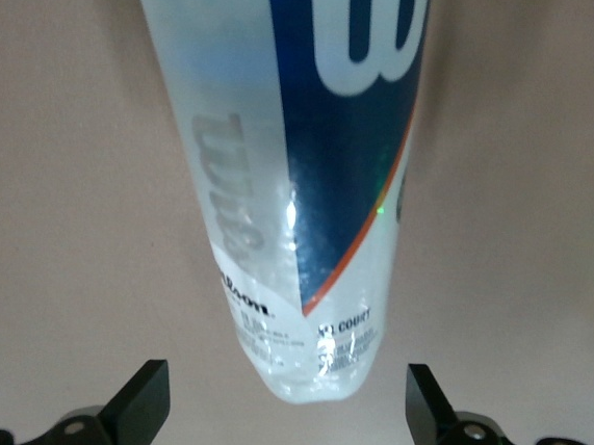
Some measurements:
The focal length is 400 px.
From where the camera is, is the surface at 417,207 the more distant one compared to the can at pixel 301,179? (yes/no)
Yes
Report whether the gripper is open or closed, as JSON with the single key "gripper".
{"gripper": "open"}
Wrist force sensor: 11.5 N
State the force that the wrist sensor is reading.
The wrist sensor is reading 11.5 N.
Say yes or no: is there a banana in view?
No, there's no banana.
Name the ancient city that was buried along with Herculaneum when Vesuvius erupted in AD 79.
Pompeii
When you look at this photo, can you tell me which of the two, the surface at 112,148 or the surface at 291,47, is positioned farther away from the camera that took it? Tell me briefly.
I think the surface at 112,148.
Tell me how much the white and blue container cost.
I can't tell the container's price from the photo.
